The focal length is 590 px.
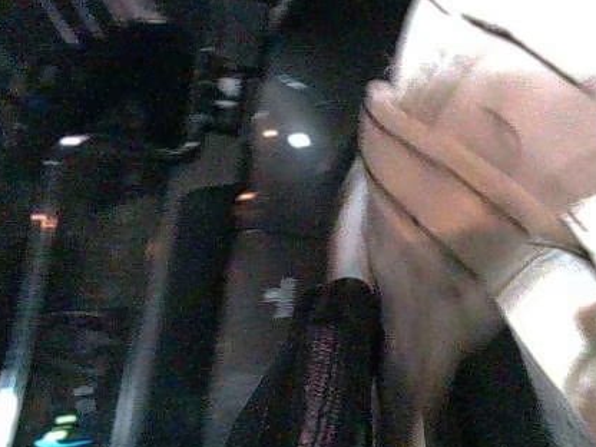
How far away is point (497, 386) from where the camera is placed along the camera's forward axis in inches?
2.49

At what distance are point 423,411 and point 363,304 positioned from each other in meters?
0.016

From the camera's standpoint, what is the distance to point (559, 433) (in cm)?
6.0

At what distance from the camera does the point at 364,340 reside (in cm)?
7.3

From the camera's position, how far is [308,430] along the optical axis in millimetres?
63

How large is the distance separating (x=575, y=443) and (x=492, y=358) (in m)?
0.012

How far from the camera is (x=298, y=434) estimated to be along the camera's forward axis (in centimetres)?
6.3

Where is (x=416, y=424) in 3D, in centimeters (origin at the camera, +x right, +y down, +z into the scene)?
(1.5, 2.5, 7.1)

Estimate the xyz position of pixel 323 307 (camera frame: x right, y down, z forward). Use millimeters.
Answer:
(3, 11, 75)

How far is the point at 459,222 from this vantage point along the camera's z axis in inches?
2.84

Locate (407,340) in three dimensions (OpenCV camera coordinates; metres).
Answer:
(0.014, 0.015, 0.073)

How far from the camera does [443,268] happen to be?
0.069 m

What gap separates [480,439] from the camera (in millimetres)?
61

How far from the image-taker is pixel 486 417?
0.062 meters
